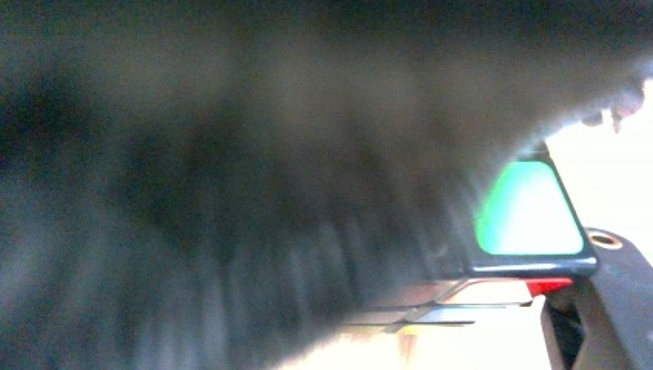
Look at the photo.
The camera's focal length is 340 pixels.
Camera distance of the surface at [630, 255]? I'd say 5.0 cm.
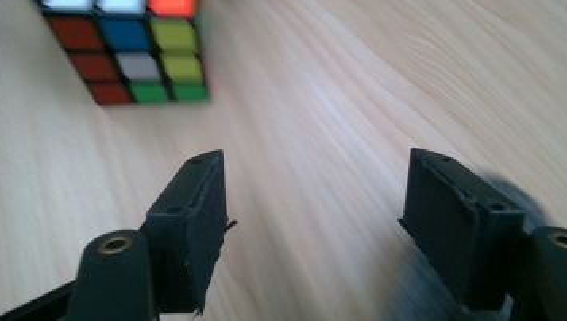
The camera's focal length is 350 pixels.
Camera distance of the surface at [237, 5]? I'd say 21.5 cm.
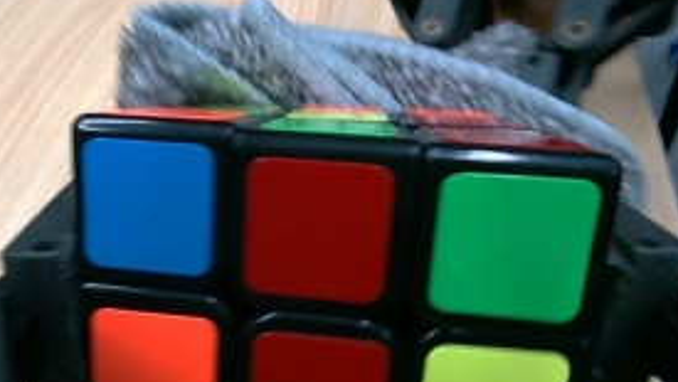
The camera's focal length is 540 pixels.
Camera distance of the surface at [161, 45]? I'd say 10.1 cm.
